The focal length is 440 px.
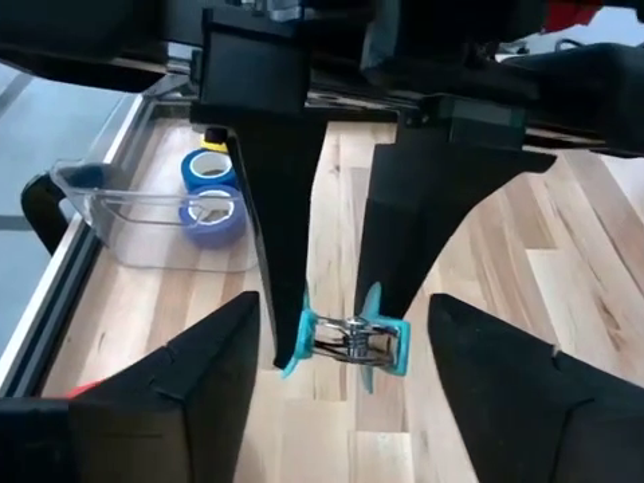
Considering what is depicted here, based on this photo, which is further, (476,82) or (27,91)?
(27,91)

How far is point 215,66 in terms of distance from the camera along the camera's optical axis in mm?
93

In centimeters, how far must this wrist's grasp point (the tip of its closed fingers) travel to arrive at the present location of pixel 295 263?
2.1

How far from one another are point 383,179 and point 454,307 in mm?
61

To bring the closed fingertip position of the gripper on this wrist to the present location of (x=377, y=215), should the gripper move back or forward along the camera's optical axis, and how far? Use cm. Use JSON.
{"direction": "forward", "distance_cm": 3.3}

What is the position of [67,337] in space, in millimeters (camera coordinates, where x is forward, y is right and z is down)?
(348, -210, 79)

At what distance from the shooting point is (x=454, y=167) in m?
0.112

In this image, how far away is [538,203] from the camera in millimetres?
471

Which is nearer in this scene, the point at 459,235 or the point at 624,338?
the point at 624,338

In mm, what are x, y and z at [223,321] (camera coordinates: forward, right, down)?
(86, -20, 16)

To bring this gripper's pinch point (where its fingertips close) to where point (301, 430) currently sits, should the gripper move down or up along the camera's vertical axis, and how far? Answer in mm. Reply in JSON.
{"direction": "down", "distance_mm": 115}

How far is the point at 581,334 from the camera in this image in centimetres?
36.8

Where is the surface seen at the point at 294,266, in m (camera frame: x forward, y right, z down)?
(0.117, -0.007, 0.007)

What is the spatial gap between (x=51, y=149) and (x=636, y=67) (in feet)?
7.257

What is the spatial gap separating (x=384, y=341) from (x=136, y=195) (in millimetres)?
256

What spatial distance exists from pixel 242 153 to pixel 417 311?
1.003 feet

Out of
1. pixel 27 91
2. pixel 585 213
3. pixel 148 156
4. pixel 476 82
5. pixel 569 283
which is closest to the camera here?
pixel 476 82

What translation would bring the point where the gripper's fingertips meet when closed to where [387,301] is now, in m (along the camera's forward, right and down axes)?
(0.019, 0.013, -0.002)

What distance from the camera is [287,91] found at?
97 millimetres

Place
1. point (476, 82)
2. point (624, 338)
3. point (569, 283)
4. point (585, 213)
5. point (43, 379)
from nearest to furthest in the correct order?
1. point (476, 82)
2. point (43, 379)
3. point (624, 338)
4. point (569, 283)
5. point (585, 213)

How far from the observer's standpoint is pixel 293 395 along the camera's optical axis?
327mm

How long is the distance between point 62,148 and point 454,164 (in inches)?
85.17

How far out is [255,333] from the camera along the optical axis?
96 mm

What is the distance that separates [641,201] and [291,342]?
503mm

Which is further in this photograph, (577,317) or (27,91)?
(27,91)

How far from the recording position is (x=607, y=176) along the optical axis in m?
0.502

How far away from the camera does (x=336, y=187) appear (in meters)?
0.480
